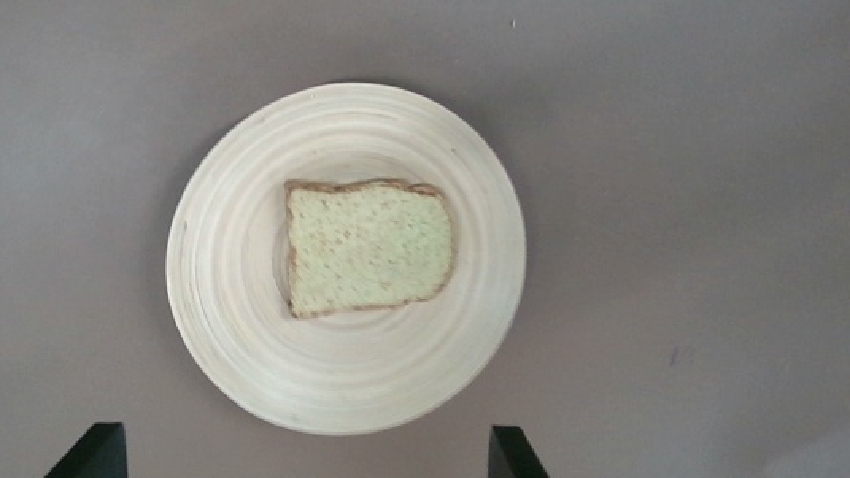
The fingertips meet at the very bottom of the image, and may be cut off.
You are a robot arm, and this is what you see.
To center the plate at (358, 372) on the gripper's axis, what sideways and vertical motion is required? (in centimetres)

right: 2cm, then down: 10cm

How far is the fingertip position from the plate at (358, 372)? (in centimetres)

approx. 40cm

